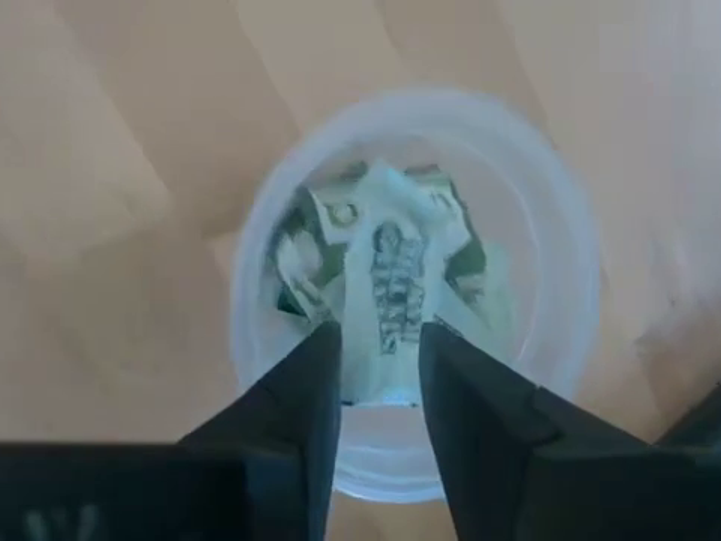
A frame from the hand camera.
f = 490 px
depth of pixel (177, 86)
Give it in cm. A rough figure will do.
approx. 14 centimetres

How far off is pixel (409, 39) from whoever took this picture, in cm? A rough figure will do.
approx. 17 centimetres

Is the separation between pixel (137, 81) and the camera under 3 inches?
no

